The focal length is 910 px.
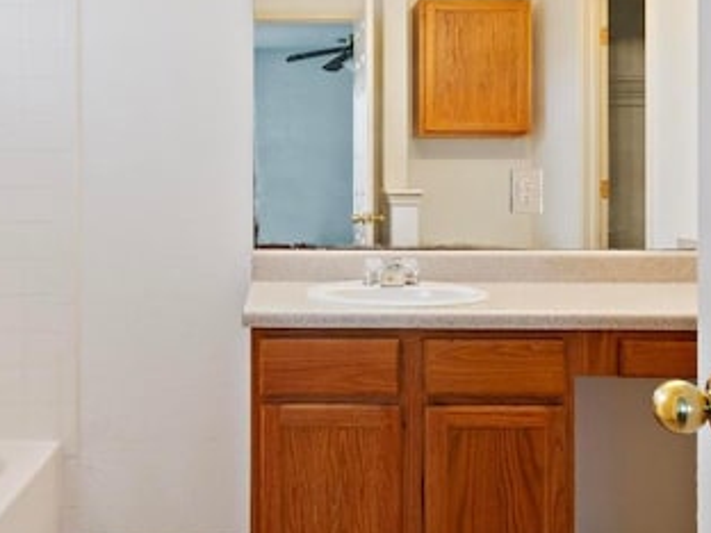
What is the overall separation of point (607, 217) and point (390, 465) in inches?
42.1

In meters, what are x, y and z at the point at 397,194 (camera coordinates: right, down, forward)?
(0.12, -0.22, 2.72)

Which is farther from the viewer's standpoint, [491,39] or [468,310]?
[491,39]

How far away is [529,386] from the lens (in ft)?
7.17

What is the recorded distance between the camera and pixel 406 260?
2706 mm

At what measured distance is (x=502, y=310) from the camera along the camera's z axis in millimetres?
2185

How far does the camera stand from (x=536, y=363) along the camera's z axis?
2184mm

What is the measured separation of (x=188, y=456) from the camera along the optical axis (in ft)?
9.03

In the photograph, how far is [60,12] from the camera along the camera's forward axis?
8.58ft

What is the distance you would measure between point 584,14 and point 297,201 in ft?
3.27

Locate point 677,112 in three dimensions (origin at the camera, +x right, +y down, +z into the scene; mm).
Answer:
(920, -446, 2688)

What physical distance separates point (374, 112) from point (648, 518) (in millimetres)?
1464

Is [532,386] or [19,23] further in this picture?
[19,23]

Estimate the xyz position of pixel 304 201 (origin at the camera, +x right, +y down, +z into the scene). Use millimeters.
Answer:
(-156, -196, 2713)

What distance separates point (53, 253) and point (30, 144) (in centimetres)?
34

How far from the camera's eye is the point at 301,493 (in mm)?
2167

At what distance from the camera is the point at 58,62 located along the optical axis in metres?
2.62

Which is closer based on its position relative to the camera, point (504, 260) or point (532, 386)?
point (532, 386)

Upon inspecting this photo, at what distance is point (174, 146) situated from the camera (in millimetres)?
2689

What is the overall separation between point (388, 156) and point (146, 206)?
2.43ft

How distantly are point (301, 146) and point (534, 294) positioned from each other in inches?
31.1
